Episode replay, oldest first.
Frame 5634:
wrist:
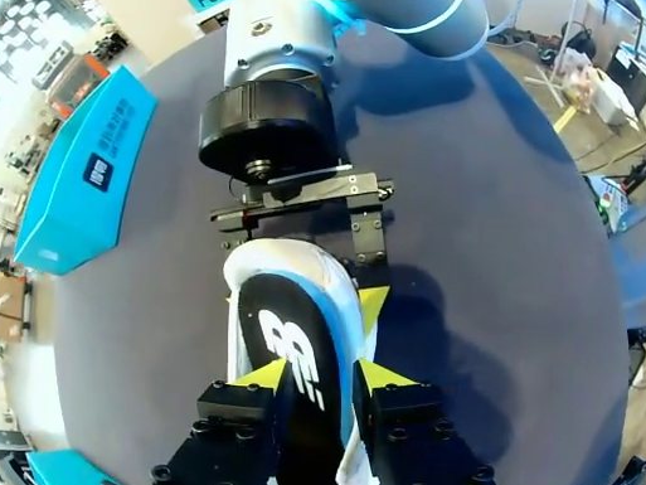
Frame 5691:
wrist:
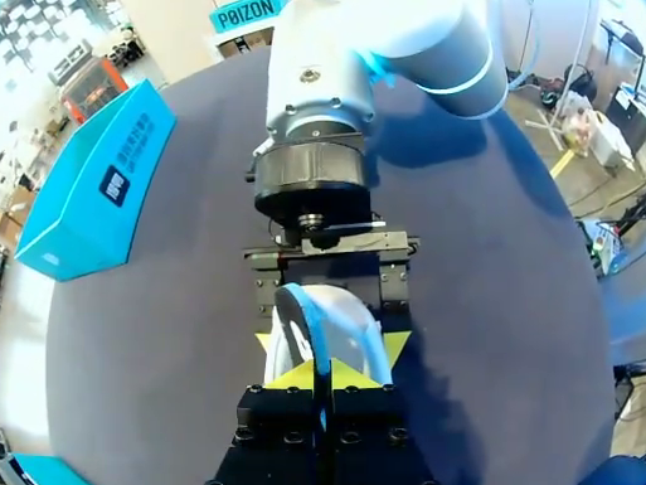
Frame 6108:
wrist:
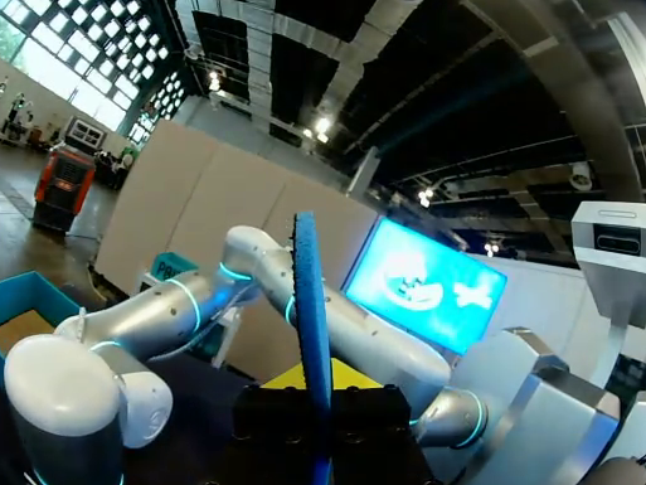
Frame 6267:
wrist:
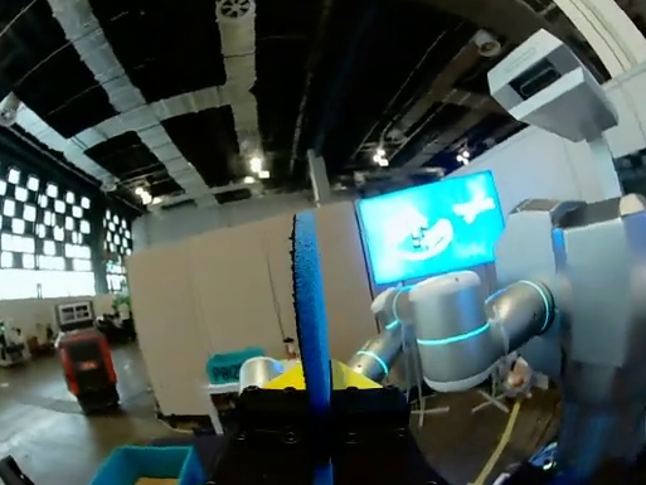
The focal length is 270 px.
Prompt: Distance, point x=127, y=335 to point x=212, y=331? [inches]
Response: 178.5 inches

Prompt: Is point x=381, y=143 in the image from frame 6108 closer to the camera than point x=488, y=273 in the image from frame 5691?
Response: no

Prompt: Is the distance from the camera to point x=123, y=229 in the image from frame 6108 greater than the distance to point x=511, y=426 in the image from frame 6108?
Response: yes

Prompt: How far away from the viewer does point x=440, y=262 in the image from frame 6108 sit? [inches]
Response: 68.9 inches

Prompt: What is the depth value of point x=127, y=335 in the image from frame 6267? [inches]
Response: 184.2 inches

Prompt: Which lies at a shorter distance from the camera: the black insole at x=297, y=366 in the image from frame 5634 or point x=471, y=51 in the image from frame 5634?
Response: the black insole at x=297, y=366 in the image from frame 5634

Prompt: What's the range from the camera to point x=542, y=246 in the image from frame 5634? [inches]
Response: 7.4 inches

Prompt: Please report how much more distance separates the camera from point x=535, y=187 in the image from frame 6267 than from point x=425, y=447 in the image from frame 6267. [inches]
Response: 24.6 inches

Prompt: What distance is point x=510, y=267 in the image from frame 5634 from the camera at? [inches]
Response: 7.5 inches

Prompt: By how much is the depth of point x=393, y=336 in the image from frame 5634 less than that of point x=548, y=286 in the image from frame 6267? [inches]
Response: 7.0 inches

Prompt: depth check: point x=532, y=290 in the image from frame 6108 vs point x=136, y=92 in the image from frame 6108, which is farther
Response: point x=136, y=92 in the image from frame 6108

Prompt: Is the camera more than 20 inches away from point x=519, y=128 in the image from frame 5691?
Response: no

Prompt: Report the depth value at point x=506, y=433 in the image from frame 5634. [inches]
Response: 5.6 inches

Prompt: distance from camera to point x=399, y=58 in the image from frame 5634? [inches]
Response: 12.1 inches

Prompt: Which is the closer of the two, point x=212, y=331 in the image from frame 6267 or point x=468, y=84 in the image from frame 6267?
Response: point x=212, y=331 in the image from frame 6267

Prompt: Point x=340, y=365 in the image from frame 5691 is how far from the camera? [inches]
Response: 4.1 inches

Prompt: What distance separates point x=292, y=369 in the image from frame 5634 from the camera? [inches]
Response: 4.3 inches

